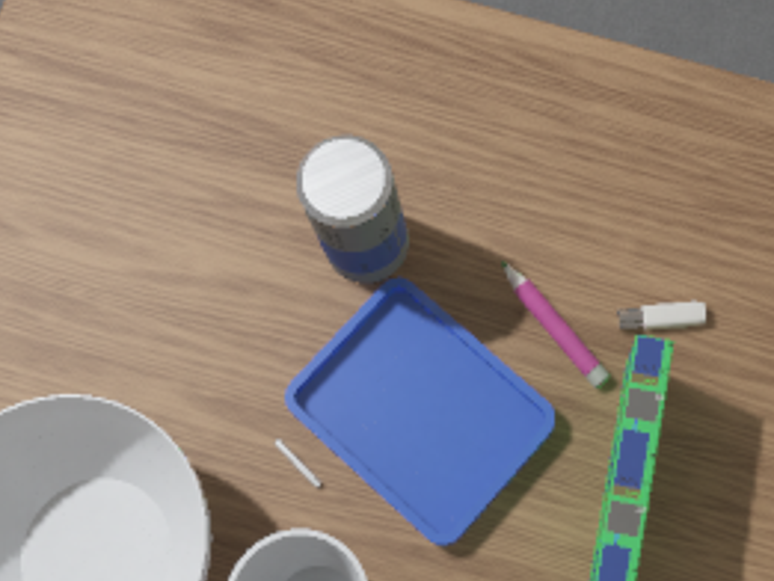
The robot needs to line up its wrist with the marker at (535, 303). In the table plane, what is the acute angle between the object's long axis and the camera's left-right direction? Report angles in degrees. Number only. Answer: 52
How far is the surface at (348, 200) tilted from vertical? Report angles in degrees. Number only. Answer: 88
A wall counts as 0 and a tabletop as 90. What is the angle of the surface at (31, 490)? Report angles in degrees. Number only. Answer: 42
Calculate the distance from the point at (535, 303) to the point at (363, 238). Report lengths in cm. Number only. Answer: 13
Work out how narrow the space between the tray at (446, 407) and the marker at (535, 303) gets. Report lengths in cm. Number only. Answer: 3
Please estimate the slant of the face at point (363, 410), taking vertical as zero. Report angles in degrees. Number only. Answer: 90
